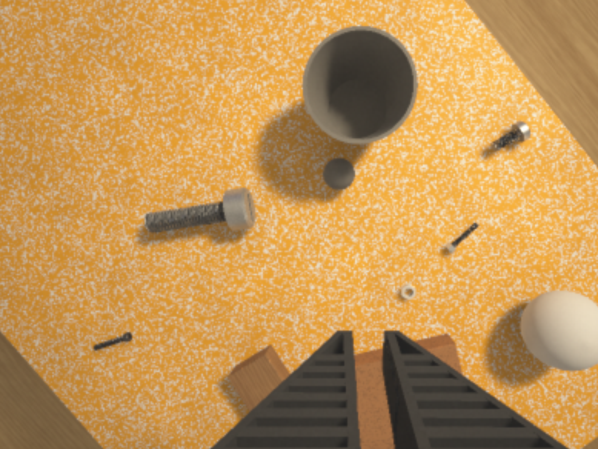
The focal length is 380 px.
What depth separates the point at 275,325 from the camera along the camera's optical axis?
0.38 m

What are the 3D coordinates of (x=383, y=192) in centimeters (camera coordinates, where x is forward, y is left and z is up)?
(35.7, -8.3, 3.0)

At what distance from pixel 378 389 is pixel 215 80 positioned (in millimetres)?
329

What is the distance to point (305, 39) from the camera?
359 mm

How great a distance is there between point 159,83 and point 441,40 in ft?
0.89

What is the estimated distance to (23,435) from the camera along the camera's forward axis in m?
1.44

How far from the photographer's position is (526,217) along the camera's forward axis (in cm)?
34.0

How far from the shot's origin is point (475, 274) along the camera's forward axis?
0.35 m

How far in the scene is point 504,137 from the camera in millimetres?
327

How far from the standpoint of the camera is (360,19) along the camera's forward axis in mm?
351

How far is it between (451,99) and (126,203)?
33.0 centimetres

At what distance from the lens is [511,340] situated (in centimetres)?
34.8

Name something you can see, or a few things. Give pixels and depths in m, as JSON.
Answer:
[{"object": "cup", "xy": [360, 85], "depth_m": 0.350}, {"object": "ball", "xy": [338, 174], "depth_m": 0.332}, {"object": "bolt", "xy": [461, 237], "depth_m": 0.343}]

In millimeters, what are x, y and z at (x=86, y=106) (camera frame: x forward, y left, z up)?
(391, 203, 114)
